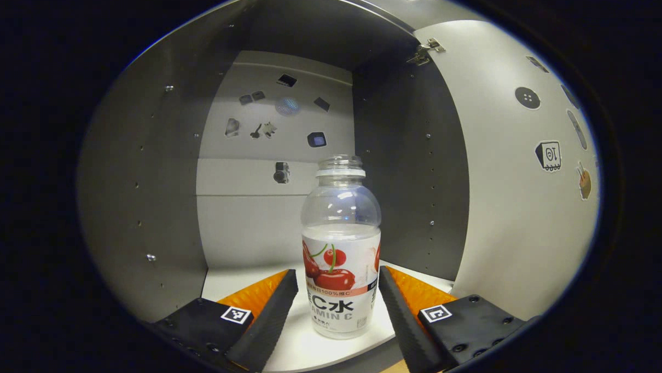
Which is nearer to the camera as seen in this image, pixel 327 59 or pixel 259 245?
pixel 259 245

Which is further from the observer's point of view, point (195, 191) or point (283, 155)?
point (283, 155)

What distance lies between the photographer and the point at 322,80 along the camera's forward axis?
405 mm

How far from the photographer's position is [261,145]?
328 millimetres

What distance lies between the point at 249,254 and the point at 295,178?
203 millimetres

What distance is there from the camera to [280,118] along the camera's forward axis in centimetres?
35.0

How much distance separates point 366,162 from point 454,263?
29.9 centimetres

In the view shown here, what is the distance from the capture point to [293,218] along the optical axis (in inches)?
13.68

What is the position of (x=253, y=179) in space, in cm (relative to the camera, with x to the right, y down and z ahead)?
(-15.0, -1.5, 31.2)

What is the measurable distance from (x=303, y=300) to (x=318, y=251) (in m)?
0.163

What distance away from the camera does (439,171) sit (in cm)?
23.4

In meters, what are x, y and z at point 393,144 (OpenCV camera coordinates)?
(0.123, -0.096, 0.323)

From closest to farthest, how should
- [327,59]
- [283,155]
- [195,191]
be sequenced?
[195,191]
[283,155]
[327,59]

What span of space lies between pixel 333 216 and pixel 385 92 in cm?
36.8

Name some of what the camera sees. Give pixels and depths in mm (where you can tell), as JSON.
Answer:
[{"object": "cabinet", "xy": [151, 173]}, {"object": "bottle", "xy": [341, 248], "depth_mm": 104}, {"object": "shelf", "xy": [239, 277], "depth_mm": 251}]

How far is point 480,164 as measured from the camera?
6.53 inches

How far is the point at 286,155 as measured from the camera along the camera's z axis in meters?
0.352

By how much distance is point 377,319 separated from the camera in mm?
143
